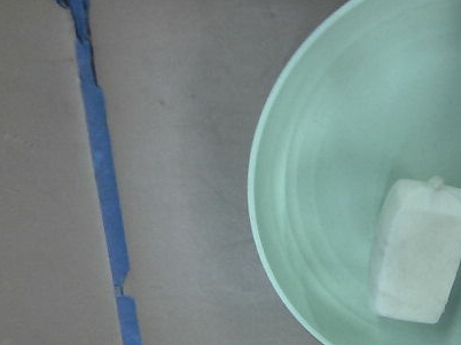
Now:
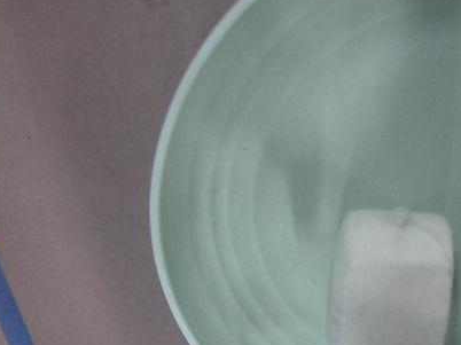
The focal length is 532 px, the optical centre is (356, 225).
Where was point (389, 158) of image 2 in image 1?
[418, 137]
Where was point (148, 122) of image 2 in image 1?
[249, 98]
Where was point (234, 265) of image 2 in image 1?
[297, 209]
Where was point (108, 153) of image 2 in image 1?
[216, 118]
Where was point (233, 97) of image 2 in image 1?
[315, 82]
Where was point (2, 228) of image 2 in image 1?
[128, 170]
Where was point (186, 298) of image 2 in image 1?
[264, 226]
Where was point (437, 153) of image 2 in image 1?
[453, 136]
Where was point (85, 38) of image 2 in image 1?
[215, 35]
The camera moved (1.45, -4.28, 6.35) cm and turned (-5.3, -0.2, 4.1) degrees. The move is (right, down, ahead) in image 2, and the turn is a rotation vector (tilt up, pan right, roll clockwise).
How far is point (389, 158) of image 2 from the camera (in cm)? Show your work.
Match in image 1: (418, 137)
Lens distortion: small
Corrected for the turn = (418, 137) rotated by (5.3, 0.2, -4.1) degrees = (413, 81)
Shift in y = 81 - 158 = -77 px
Pixels from centre = 81 - 225 = -144 px
Depth = (focal length * move down - pixels from centre * move ahead) / shift = (532 * (-4.28) - (-144) * 6.35) / (-77) = (-2276.96 - (-914.4)) / (-77) = -1362.56 / (-77) = 17.7 cm
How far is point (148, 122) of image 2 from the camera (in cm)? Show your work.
Match in image 1: (249, 98)
Lens distortion: small
Corrected for the turn = (249, 98) rotated by (5.3, 0.2, -4.1) degrees = (237, 53)
Shift in x = 237 - 148 = 89 px
Pixels from centre = 237 - 356 = -119 px
Depth = (focal length * move right - pixels from centre * move ahead) / shift = (532 * 1.45 - (-119) * 6.35) / 89 = (771.4 - (-755.65)) / 89 = 1527.05 / 89 = 17.2 cm
